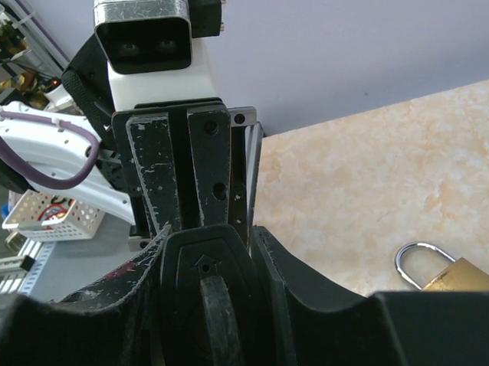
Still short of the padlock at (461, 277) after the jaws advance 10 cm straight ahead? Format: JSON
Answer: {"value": false}
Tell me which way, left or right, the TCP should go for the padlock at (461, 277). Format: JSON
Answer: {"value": "right"}
